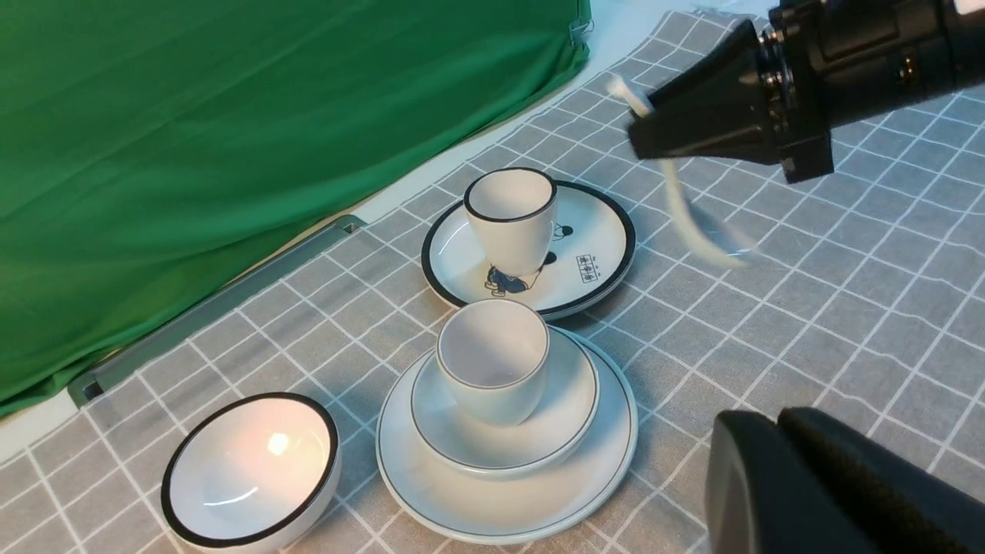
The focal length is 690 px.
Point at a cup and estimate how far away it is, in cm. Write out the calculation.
Pixel: (511, 206)
Edge pixels: (510, 168), (510, 275)
Apparent span = 275 - 168 = 107 px
Actual span ≈ 9.1 cm
Depth = focal length · actual span / apparent span = 690 · 9.1 / 107 = 58.7 cm
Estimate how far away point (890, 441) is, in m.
0.452
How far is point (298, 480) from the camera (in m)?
0.457
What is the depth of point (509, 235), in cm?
54.9
